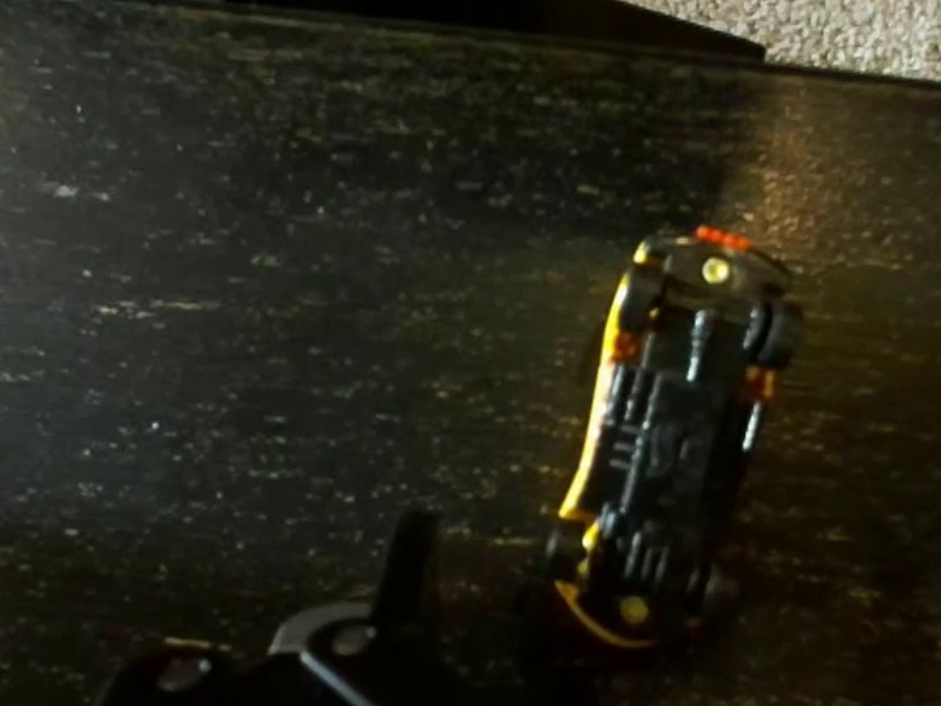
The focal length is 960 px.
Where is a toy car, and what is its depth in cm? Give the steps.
Pixel: (674, 437)
Opposite edges: (595, 636), (734, 234)
Span in pixels = √((734 − 595)² + (636 − 234)²) = 425 px
True span ≈ 7.4 cm
Depth = focal length × true span / span in pixels = 960 × 7.4 / 425 = 16.7 cm
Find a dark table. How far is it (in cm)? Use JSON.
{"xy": [137, 346], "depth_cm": 17.7}
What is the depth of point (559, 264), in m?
0.182
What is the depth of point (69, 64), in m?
0.182
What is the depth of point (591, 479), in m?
0.165
